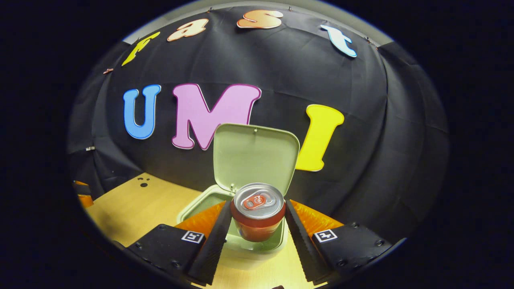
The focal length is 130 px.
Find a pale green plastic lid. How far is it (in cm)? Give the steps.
Location: (255, 149)
Edge pixels: (213, 156), (295, 163)
Size in the image = √((295 - 213)² + (163 - 156)²) = 82 px
Physical size ≈ 19.5 cm
Depth = focal length × physical size / size in the image = 130 × 19.5 / 82 = 30.9 cm
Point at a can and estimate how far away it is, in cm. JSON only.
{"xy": [258, 208], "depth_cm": 11.3}
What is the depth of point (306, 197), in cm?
57.7
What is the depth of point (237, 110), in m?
0.42
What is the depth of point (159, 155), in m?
0.52
